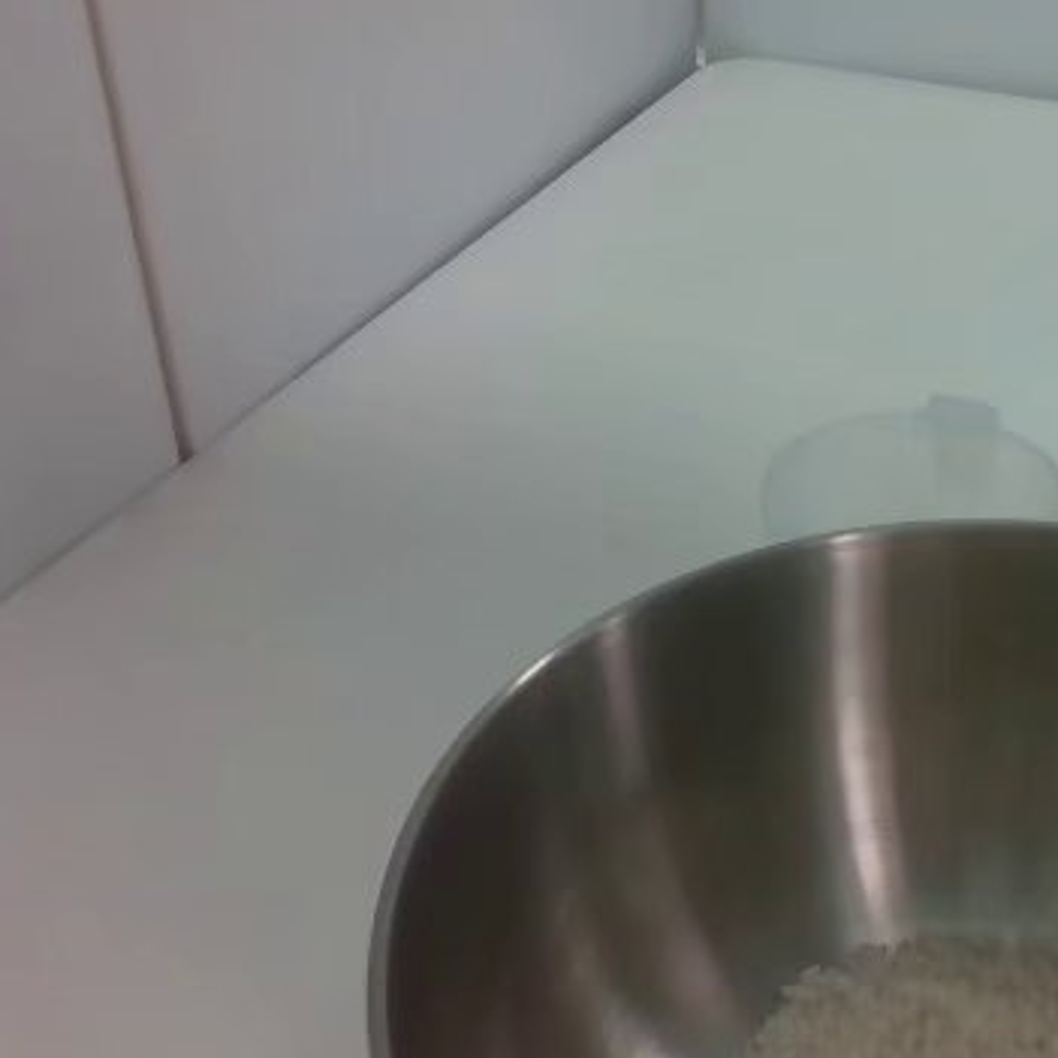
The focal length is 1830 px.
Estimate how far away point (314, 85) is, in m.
0.588
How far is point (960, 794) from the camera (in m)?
0.394
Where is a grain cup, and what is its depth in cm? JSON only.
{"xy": [917, 471], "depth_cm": 57.0}
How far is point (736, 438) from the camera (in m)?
0.585
